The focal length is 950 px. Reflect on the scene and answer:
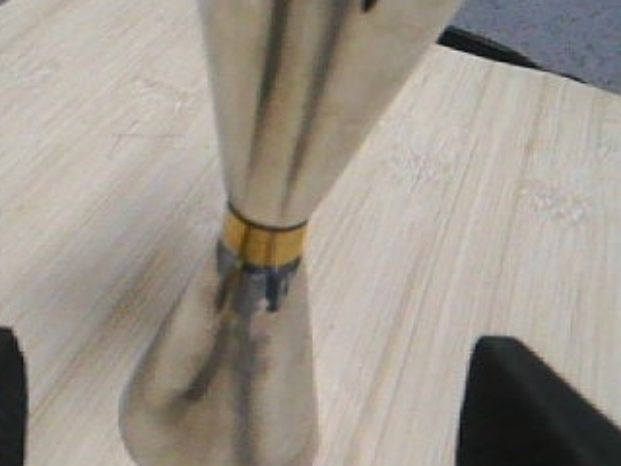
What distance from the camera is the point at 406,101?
327mm

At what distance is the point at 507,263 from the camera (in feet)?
0.883

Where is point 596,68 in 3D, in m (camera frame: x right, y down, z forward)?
(0.124, -0.072, 0.420)

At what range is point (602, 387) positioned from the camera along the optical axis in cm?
23.9

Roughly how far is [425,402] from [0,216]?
11.2 cm

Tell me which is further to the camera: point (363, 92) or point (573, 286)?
point (573, 286)

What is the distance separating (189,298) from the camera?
18.5 centimetres

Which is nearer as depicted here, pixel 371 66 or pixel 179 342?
pixel 371 66

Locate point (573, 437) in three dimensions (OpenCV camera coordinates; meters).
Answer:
(0.024, 0.019, 0.094)

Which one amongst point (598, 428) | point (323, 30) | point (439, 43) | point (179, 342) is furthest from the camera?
point (439, 43)

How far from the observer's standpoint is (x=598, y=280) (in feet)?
0.890

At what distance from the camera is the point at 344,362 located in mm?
227

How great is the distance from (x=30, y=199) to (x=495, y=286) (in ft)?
0.409

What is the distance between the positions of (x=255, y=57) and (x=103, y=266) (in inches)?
4.29

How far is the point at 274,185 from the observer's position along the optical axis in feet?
0.514

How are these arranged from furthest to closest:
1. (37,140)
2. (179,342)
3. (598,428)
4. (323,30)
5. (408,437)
(37,140) → (408,437) → (179,342) → (323,30) → (598,428)

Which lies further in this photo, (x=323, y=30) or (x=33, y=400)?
(x=33, y=400)

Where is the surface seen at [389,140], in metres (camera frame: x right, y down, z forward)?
(0.025, -0.029, 0.305)

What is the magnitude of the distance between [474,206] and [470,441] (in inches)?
6.92

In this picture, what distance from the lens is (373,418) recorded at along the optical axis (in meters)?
0.216

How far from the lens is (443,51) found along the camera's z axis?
1.192 feet

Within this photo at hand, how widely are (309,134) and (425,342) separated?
104 mm
